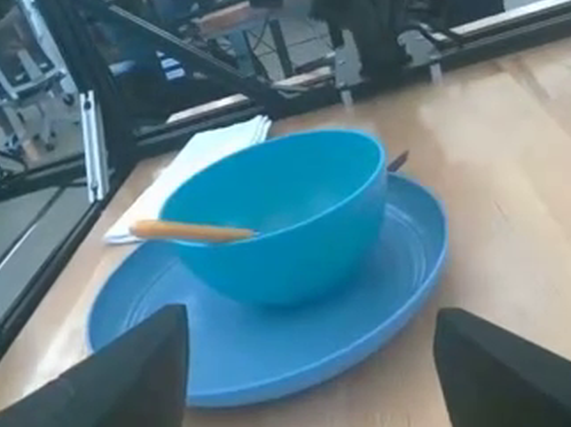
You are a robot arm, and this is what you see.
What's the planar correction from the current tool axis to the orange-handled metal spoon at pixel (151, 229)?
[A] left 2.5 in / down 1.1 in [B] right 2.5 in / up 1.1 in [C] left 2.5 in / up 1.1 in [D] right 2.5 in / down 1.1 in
[A]
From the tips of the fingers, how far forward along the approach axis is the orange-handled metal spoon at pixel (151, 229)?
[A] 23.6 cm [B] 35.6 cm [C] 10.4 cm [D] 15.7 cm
[D]
